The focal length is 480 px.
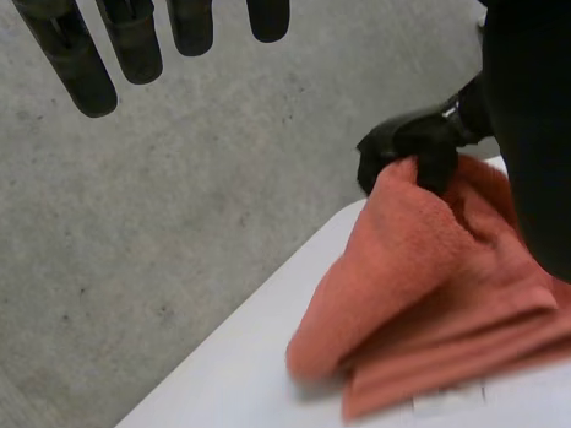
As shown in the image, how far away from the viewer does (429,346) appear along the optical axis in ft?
1.307

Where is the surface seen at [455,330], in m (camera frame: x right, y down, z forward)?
(0.140, 0.096, 0.395)

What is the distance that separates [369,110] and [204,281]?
0.598 m

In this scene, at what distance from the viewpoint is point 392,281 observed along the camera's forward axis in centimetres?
40.3

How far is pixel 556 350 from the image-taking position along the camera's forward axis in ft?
1.087

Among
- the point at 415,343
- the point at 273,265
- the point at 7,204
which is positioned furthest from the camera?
the point at 273,265

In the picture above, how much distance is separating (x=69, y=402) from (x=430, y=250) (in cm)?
48.3

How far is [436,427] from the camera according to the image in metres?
0.328

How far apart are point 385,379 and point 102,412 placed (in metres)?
0.408

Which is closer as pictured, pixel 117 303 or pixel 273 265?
pixel 117 303

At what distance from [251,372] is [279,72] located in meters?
0.612

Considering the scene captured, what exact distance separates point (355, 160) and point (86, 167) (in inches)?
22.77

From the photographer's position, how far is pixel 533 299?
1.232ft

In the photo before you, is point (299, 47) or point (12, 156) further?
point (299, 47)

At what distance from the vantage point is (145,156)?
727 mm

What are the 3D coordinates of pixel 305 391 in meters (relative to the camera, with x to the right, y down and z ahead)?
(0.019, 0.166, 0.447)

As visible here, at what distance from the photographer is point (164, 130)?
757 mm

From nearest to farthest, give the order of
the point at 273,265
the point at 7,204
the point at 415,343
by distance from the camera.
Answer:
the point at 415,343
the point at 7,204
the point at 273,265

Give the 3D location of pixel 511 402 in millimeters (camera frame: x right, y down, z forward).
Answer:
(148, 124, 313)

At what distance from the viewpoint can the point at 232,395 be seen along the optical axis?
1.701 ft

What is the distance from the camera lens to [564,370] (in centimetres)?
31.3

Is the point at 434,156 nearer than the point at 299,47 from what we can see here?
Yes

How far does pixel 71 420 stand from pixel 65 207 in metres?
0.270
